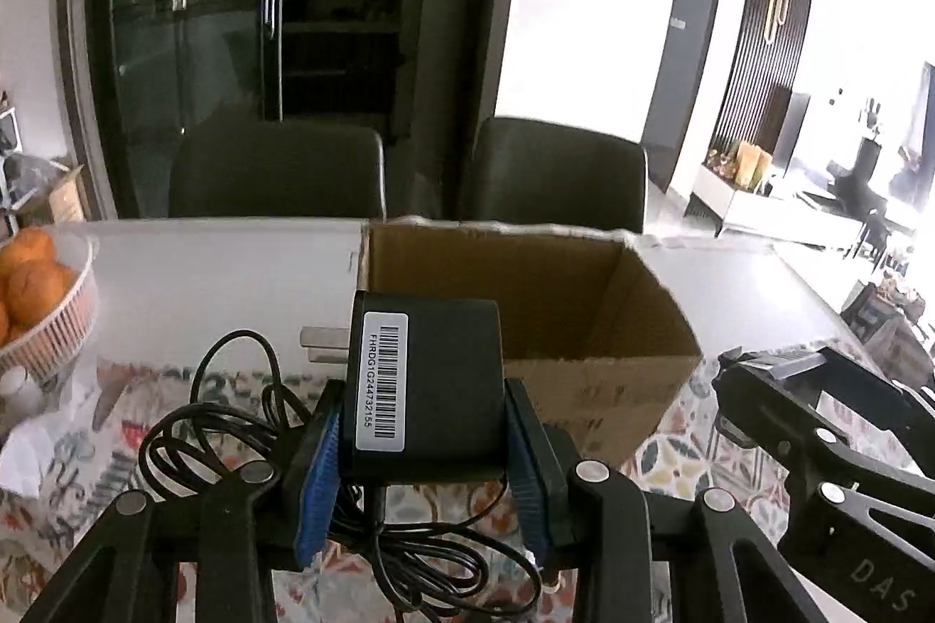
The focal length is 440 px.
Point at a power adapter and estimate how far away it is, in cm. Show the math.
Pixel: (421, 418)
Opposite edges: (347, 387), (503, 391)
Apparent size = sqrt((503 - 347)^2 + (391 - 387)^2) = 156 px
Actual size ≈ 4.0 cm
Distance = focal length * actual size / apparent size = 440 * 4.0 / 156 = 11.3 cm
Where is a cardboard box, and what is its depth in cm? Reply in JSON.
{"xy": [599, 344], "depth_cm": 38.6}
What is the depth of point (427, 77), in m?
1.494
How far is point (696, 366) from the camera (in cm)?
25.1
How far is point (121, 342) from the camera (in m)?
0.402
